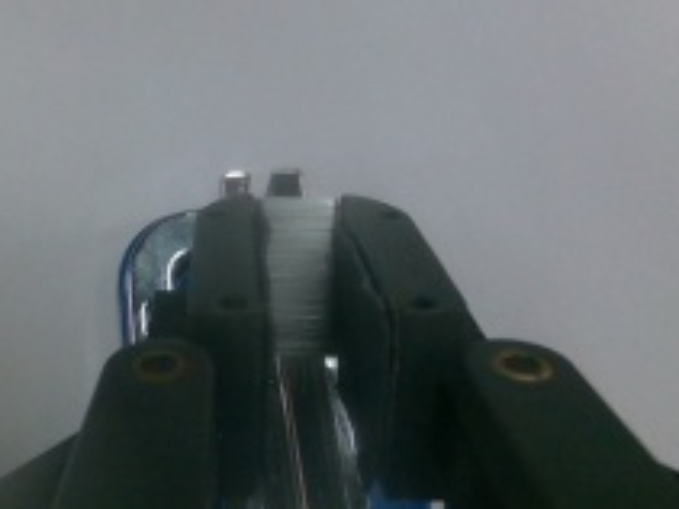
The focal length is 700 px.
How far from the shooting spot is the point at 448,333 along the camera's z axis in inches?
3.02

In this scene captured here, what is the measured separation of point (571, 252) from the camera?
0.17 metres

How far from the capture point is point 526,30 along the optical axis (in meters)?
0.19

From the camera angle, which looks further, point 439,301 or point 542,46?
point 542,46

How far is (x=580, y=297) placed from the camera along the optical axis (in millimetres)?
171

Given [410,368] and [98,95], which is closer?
[410,368]

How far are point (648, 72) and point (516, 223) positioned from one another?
61mm

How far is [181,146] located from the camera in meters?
0.17

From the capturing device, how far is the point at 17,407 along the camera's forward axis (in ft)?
0.46

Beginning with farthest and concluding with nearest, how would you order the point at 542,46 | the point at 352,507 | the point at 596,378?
the point at 542,46 → the point at 596,378 → the point at 352,507

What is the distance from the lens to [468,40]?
0.623 ft

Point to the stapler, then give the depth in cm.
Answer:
(146,268), 12.9 cm

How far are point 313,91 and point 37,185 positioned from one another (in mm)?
72

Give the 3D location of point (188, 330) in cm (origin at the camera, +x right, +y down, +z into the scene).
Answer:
(-1.7, 0.8, 7.5)

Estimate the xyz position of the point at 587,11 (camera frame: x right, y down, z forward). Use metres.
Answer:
(0.067, -0.067, 0.200)

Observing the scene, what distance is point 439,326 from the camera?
0.08 m

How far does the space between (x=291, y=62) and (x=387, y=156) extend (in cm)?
3.5
